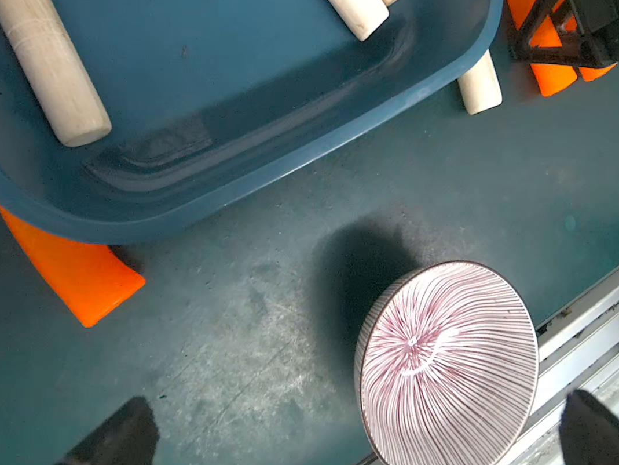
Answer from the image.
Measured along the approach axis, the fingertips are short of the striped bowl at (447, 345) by 5.1 inches.
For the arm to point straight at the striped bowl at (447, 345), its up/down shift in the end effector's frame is 4.0 inches down.
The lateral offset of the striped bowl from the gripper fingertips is 2.7 inches to the right.
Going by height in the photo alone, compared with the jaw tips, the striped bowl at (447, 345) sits higher.
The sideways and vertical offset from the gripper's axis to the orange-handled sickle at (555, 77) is 6.1 inches to the right and 1.5 inches up.
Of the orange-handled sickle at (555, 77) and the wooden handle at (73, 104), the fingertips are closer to the wooden handle.
